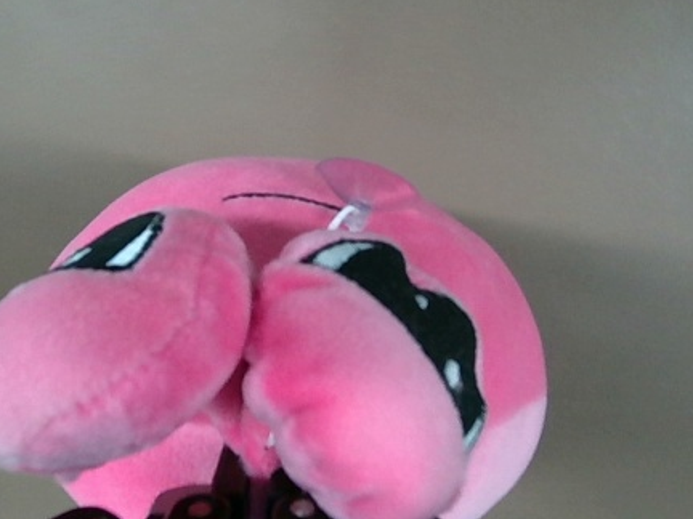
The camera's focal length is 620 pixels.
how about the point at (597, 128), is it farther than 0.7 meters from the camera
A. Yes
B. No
B.

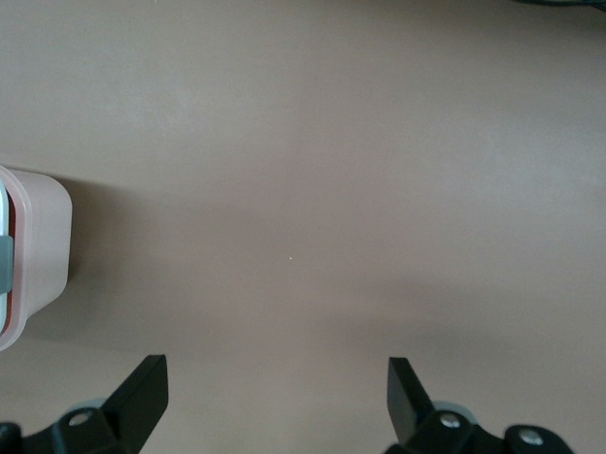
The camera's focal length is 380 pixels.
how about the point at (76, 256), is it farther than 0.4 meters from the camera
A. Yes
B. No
A.

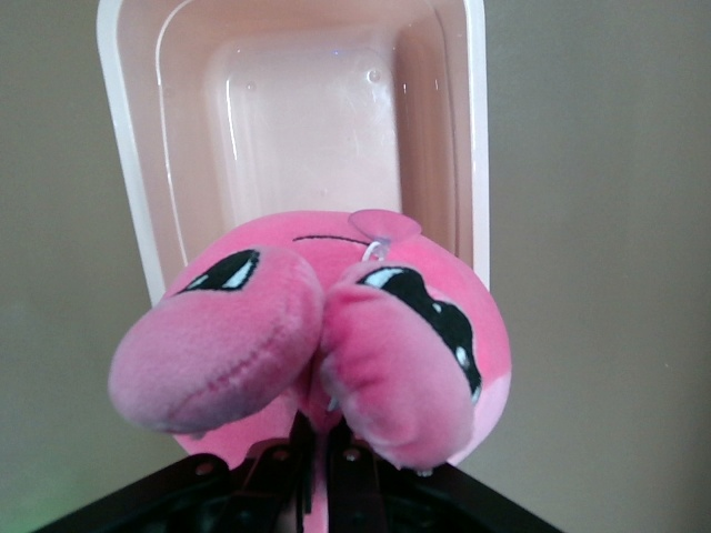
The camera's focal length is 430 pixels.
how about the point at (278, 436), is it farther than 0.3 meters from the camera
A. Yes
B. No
B.

